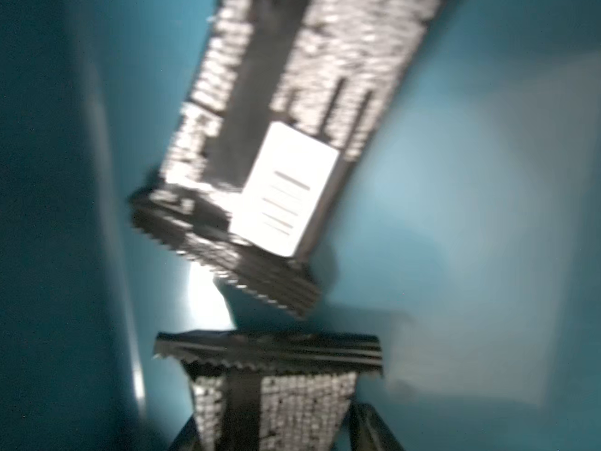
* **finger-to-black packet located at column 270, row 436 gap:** 0.020 meters.
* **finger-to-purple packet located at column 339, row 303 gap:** Not found.
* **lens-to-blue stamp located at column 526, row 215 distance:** Not in view.
